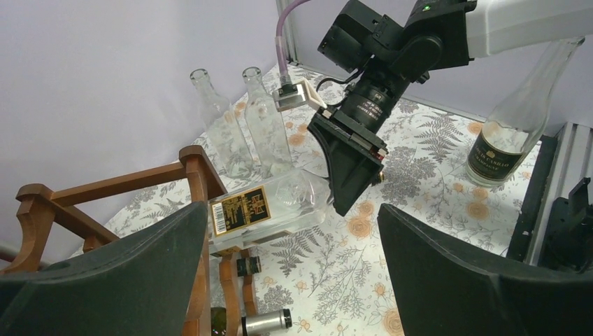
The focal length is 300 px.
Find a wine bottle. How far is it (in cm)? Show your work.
Location: (513, 127)
Edges: (508, 95), (546, 123)
Apparent size = √((546 - 508)² + (123 - 95)²) = 47 px
Actual size ≈ 6.8 cm
Depth = focal length × actual size / apparent size = 300 × 6.8 / 47 = 43.4 cm
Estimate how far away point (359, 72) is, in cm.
37.1
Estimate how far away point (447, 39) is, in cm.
29.4
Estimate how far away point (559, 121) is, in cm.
66.2
